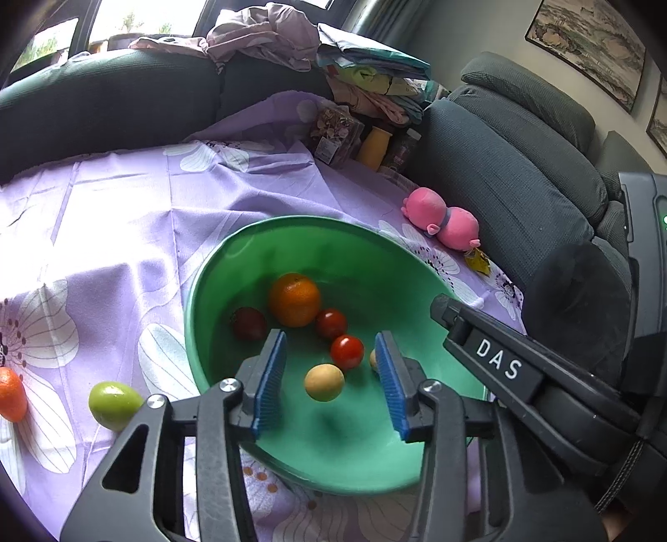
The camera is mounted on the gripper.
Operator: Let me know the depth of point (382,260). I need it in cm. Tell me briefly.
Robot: 23.6 cm, roughly.
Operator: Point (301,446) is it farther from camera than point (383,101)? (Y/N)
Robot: N
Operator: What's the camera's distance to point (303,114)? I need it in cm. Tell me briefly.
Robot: Roughly 48.5 cm from the viewpoint.
